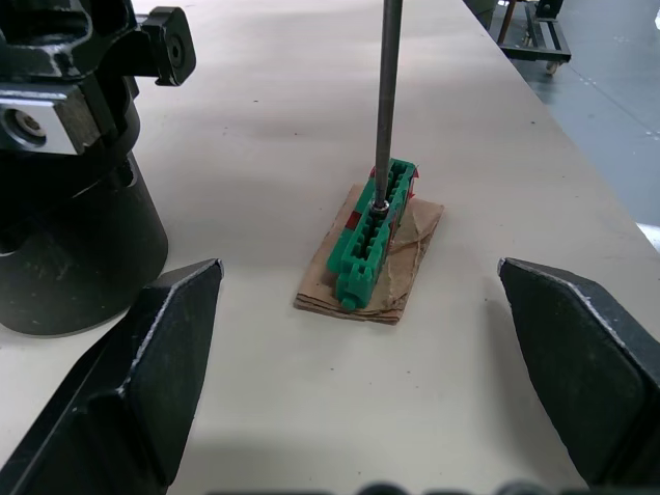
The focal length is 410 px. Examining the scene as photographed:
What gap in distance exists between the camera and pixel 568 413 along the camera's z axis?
7.2 cm

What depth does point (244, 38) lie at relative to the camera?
239mm

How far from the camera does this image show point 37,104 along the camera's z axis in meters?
0.060

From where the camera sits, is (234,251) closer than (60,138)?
No

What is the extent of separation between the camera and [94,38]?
6.5 centimetres

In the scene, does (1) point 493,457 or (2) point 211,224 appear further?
(2) point 211,224

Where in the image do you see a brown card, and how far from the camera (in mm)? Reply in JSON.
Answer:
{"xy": [411, 247], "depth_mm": 116}

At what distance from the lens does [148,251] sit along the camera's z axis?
0.107 meters

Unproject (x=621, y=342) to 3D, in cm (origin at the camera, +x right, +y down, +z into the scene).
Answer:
(4.5, 1.5, 6.2)

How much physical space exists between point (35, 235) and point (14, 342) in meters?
0.036

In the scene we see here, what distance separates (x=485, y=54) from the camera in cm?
22.0

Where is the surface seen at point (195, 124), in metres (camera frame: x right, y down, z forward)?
(-0.057, -0.052, 0.170)

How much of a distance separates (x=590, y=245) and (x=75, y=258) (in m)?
0.135

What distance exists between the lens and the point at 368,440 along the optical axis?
0.269ft

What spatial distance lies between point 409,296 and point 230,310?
0.046 meters

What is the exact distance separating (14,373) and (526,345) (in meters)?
0.115

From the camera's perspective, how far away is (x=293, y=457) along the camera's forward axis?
0.261ft

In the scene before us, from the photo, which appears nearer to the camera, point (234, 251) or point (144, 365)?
point (144, 365)
